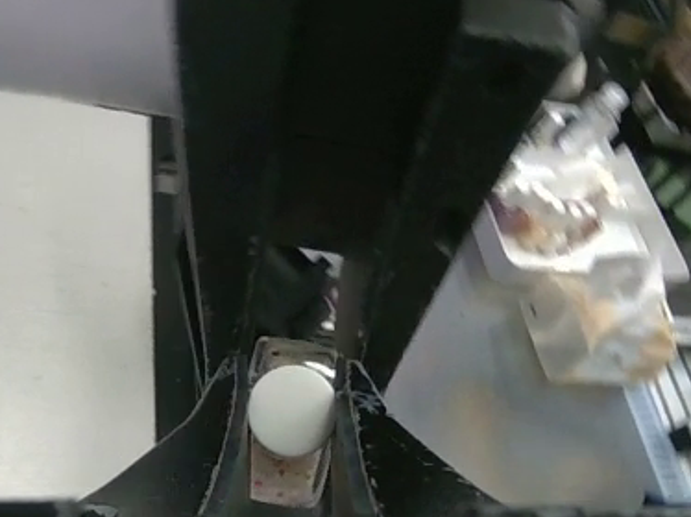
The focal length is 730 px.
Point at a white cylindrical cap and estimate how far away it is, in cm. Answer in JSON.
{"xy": [289, 410], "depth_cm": 12.7}
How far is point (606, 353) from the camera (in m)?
0.72
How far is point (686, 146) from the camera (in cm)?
196.8
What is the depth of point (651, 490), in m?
0.71
